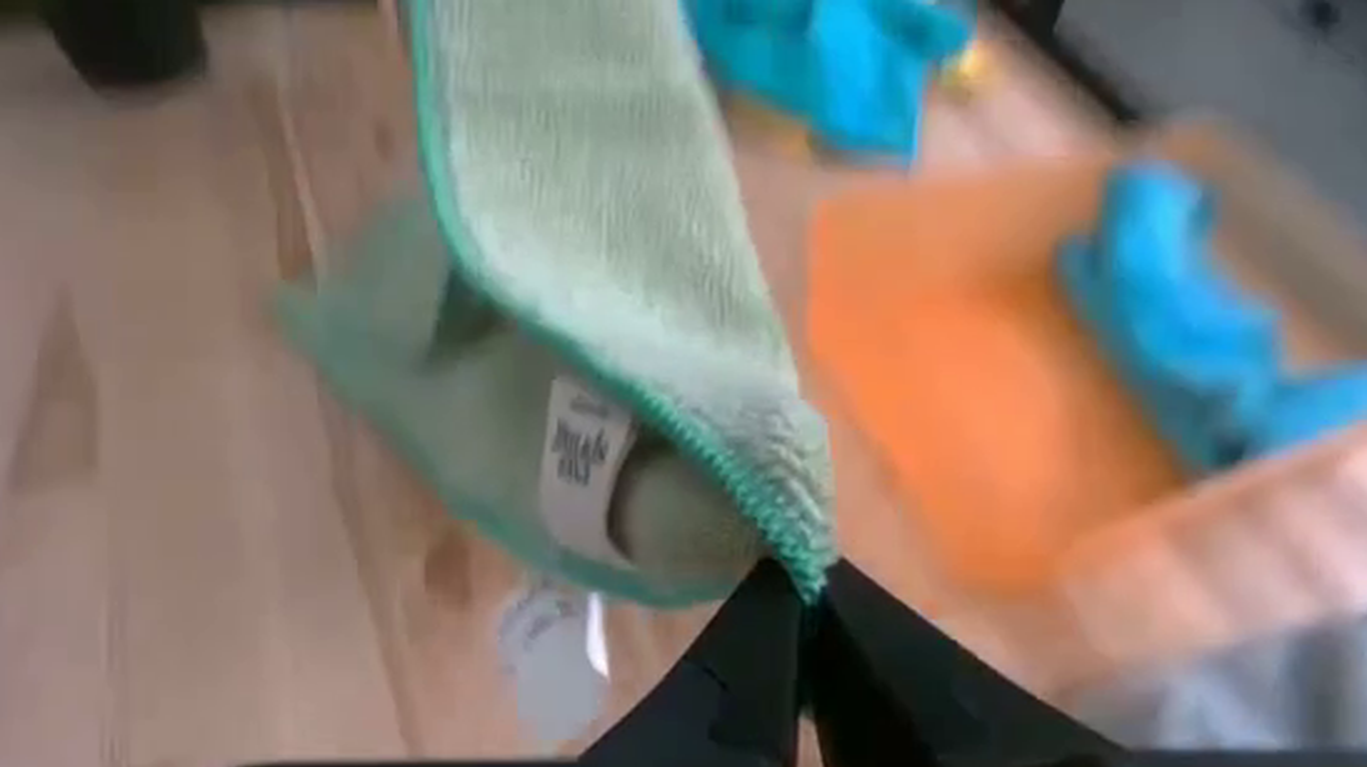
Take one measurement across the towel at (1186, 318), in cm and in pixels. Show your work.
True size ~ 14.9 cm
Opposite edges: (1091, 235), (1320, 437)
Apparent size = sqrt((1320 - 1091)**2 + (437 - 235)**2) = 305 px
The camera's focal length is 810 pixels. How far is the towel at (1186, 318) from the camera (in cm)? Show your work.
Depth = focal length * true size / apparent size = 810 * 14.9 / 305 = 39.6 cm
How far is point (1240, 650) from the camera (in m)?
0.329
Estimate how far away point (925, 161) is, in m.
0.500
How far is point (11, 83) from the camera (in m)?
0.443
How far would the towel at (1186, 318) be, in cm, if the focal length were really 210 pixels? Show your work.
Depth = focal length * true size / apparent size = 210 * 14.9 / 305 = 10.3 cm
